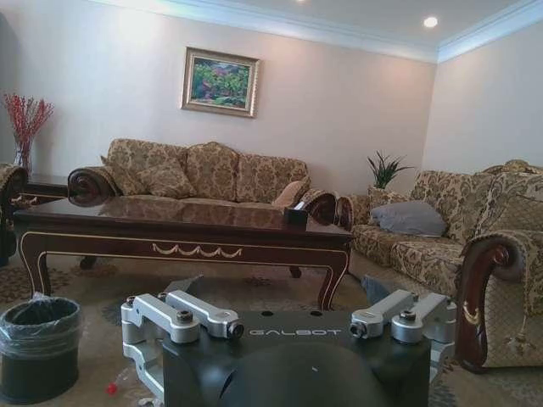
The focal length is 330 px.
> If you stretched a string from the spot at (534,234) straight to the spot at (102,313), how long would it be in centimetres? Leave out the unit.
202
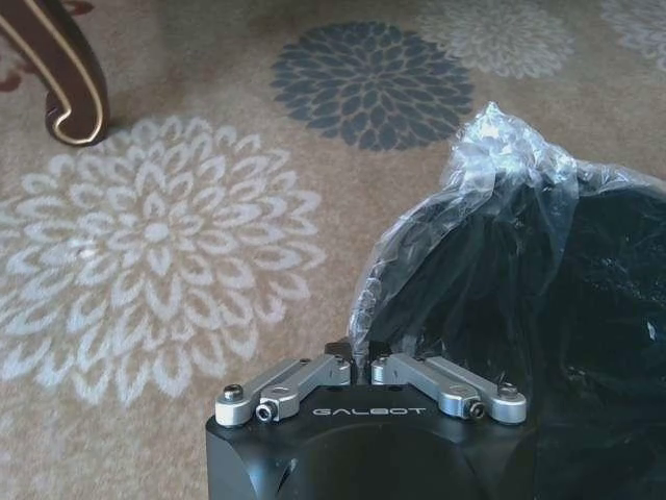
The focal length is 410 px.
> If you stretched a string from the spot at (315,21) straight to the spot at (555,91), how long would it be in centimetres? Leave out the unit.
50
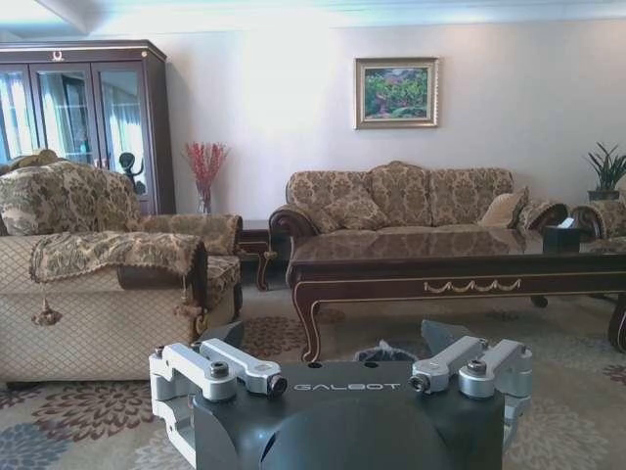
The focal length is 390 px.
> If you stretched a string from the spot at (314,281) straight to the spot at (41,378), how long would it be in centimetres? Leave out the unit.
124
